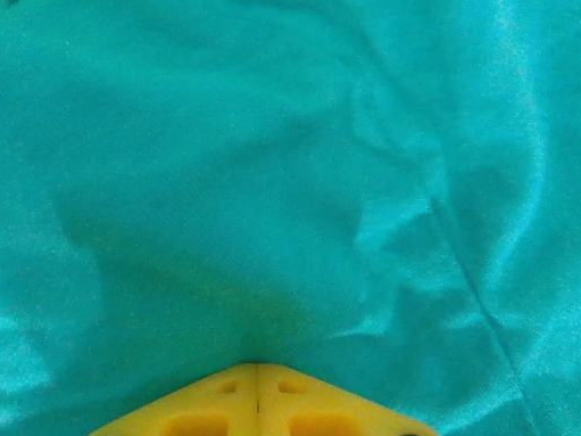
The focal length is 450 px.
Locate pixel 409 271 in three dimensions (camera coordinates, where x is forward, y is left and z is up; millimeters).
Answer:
(98, -25, -11)

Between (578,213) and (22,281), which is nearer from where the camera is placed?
(22,281)

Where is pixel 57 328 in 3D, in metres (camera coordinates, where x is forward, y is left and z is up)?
(0.082, 0.045, -0.021)

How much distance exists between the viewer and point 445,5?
3.63 inches

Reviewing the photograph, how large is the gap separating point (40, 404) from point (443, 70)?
0.344ft

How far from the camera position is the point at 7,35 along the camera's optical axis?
77mm

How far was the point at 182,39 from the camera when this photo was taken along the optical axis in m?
0.084

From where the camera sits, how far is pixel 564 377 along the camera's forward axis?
10.3 centimetres

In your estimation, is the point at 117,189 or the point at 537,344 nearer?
the point at 117,189

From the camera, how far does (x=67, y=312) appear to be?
82mm

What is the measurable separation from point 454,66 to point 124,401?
0.096 meters

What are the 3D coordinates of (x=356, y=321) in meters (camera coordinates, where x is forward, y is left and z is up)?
(0.096, -0.014, -0.022)

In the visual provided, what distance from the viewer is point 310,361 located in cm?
9.5

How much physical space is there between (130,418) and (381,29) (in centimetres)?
8.4

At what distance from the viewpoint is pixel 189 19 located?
0.273 feet

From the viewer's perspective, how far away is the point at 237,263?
0.085m

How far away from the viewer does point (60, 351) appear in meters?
0.082

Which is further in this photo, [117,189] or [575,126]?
[575,126]

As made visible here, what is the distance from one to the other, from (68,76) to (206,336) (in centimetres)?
5.6

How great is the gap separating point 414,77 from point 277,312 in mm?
55

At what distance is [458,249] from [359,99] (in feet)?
0.126
